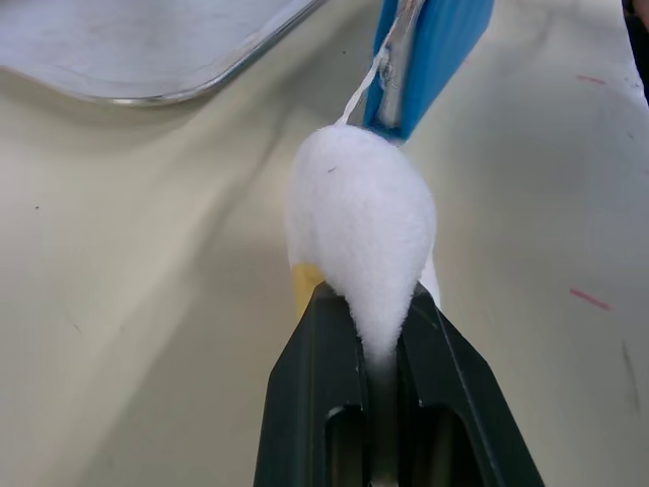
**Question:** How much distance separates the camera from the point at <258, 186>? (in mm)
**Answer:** Its depth is about 165 mm.

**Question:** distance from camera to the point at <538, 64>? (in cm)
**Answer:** About 27.3 cm.

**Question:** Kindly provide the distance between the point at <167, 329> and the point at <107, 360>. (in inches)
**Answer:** About 0.7 in, straight-line.

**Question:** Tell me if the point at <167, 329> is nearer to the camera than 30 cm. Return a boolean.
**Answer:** True

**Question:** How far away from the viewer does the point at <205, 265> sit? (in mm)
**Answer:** Maybe 139 mm.

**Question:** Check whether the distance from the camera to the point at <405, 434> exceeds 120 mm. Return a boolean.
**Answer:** False

